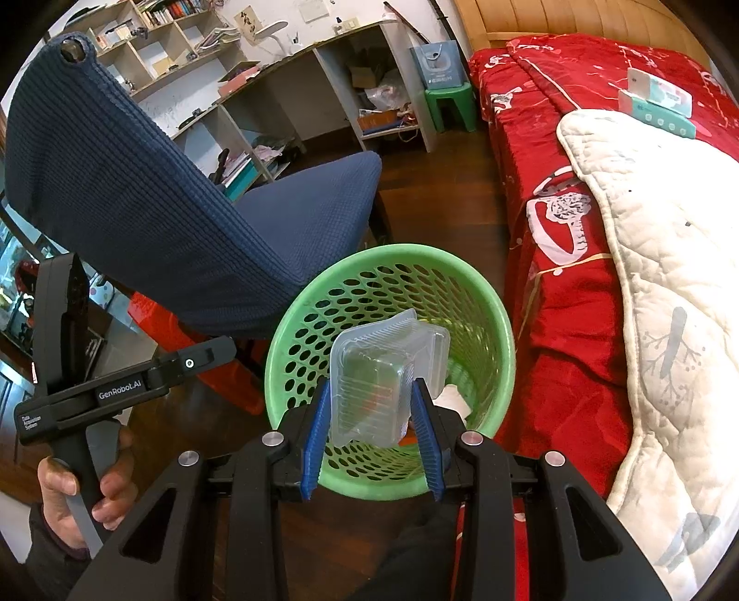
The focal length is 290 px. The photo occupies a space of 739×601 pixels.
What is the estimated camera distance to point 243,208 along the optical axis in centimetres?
64.2

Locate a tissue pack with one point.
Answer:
[657, 110]

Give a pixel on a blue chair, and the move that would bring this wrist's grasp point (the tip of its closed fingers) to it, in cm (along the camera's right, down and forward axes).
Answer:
(185,222), offset (-17.7, -12.6, 9.2)

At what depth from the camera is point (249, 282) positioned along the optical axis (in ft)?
1.06

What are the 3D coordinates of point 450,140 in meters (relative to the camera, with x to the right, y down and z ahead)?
(0.446, -0.954, 1.305)

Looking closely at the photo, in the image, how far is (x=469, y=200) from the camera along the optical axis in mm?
1007

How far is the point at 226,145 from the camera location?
4.880ft

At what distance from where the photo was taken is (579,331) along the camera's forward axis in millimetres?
195

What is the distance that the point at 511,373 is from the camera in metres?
0.21

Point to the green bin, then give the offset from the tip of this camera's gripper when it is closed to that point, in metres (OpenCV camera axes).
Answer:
(295, 333), offset (-0.093, -0.014, 0.221)

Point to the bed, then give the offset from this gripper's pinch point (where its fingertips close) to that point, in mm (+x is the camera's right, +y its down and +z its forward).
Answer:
(545, 152), offset (278, -293, 203)

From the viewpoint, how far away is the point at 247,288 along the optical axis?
333 millimetres

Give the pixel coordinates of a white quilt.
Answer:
(669, 258)

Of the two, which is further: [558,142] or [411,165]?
[411,165]

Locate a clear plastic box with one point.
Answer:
(385, 381)

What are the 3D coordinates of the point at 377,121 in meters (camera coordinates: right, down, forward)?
(0.044, -1.021, 1.252)

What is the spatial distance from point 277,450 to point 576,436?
0.651ft

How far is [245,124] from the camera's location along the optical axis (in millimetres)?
1592

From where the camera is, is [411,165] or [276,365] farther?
[411,165]

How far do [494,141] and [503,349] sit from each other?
2.692 feet

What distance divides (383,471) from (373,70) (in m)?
1.65

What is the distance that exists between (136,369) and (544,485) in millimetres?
174

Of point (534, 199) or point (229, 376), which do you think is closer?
point (534, 199)
